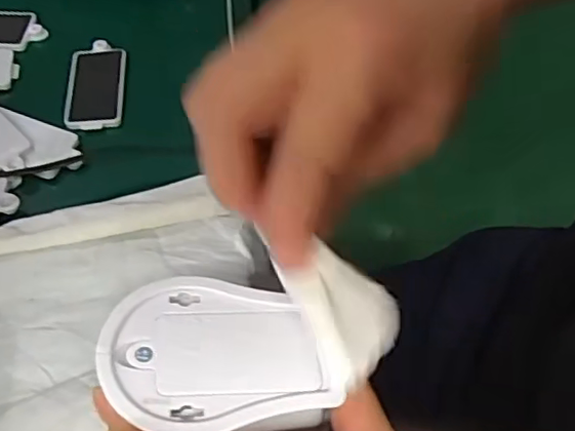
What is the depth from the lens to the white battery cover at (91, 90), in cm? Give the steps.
Opposite edges: (99, 38), (91, 130)
True span across the view: about 5.5 cm
Span in the image = sqrt((99 - 91)^2 + (130 - 38)^2) = 92 px
Focal length: about 620 px
Depth = focal length * true span / span in the image = 620 * 5.5 / 92 = 37.1 cm
